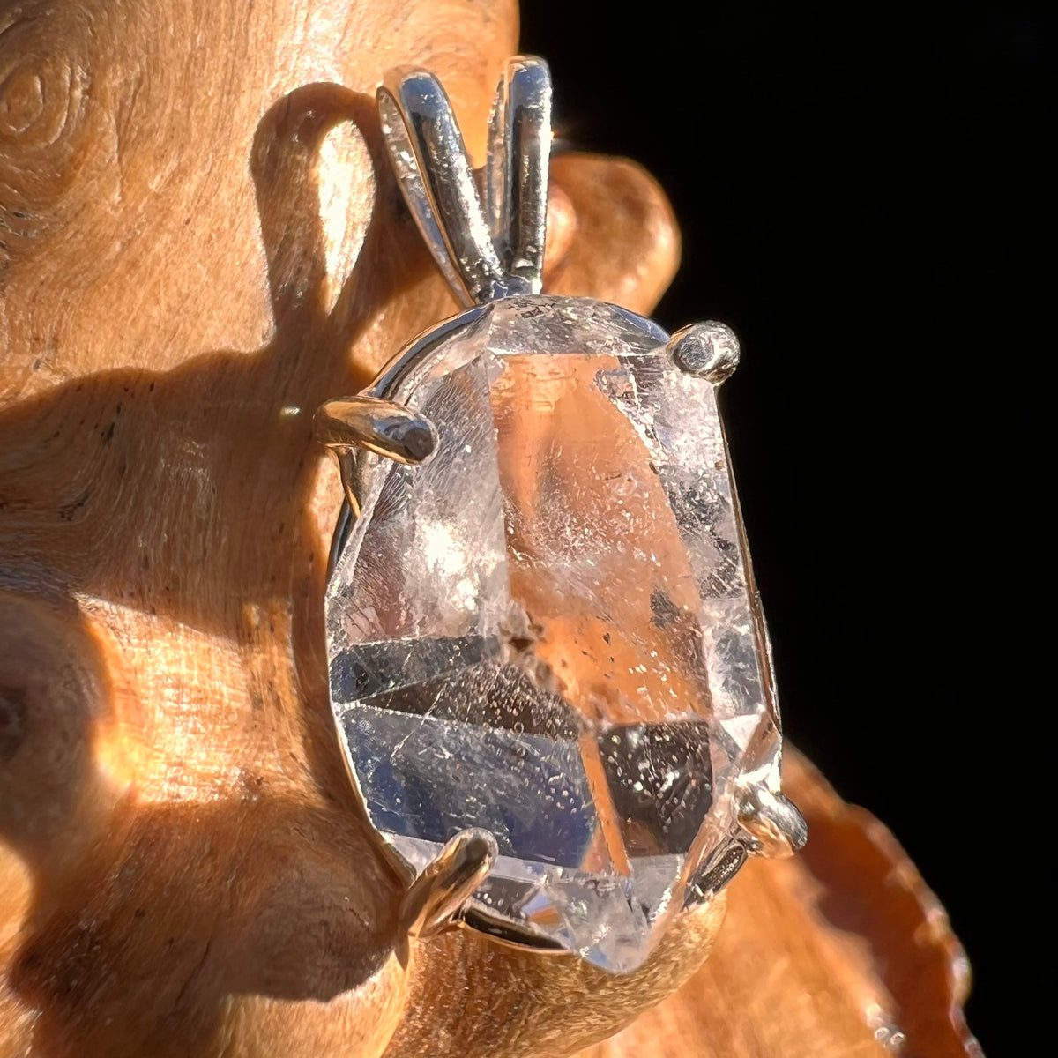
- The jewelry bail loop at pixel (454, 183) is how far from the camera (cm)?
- 4 cm
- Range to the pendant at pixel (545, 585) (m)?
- 0.04 m
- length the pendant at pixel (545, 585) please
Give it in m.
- 0.02 m
